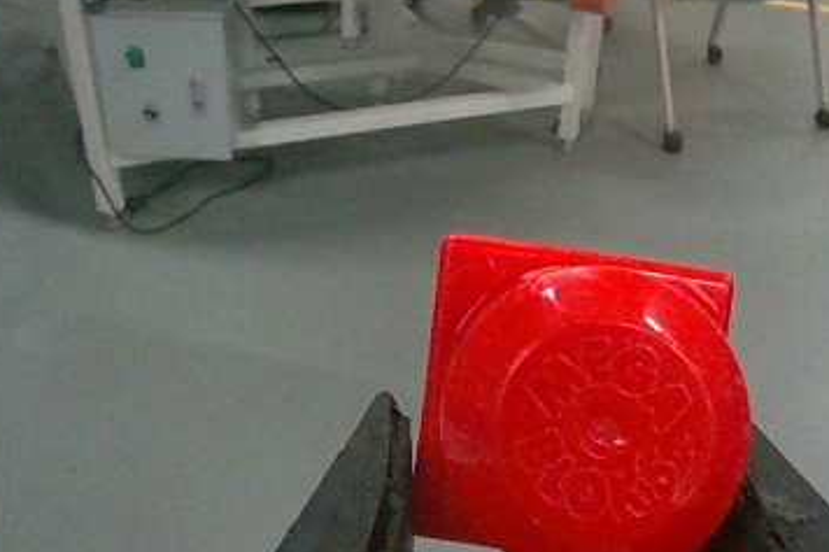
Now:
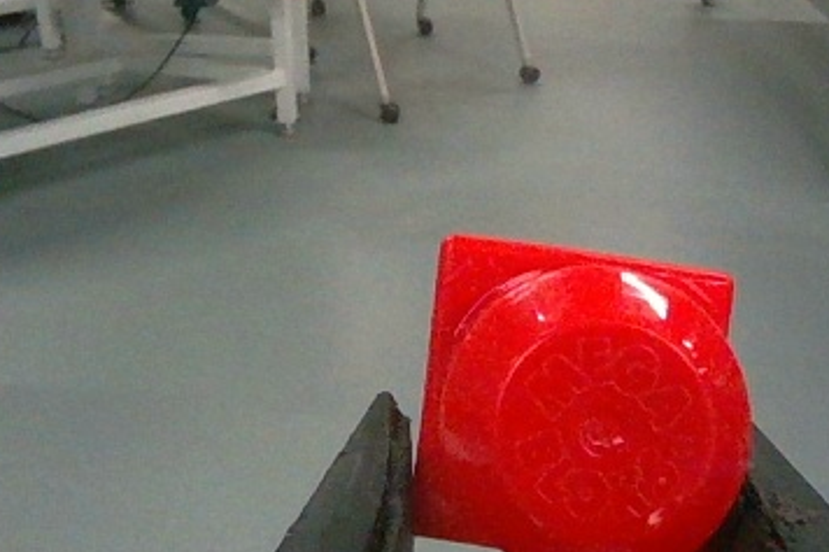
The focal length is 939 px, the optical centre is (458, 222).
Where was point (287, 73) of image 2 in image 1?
[575, 90]
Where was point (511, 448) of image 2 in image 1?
moved
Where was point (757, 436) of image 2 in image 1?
on the gripper
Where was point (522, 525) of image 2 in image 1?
on the gripper
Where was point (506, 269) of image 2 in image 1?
on the gripper
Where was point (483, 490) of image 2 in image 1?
on the gripper
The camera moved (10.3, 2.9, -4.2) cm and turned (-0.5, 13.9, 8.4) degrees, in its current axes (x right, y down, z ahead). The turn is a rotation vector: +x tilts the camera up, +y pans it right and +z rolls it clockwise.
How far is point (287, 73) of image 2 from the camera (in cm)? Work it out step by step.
Same point in image 1: (575, 90)
Lens distortion: small
Corrected for the turn = (575, 90) rotated by (0.5, -13.9, -8.4) degrees = (326, 82)
Shift in x = 326 - 287 = 39 px
Pixels from centre = 326 - 458 = -132 px
Depth = (focal length * move right - pixels from centre * move ahead) / shift = (939 * 10.3 - (-132) * (-4.2)) / 39 = (9671.7 - 554.4) / 39 = 9117.3 / 39 = 233.8 cm
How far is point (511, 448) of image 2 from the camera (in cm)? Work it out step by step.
Same point in image 1: it moved, so can't triangulate
Depth by eye ~ 7.7 cm
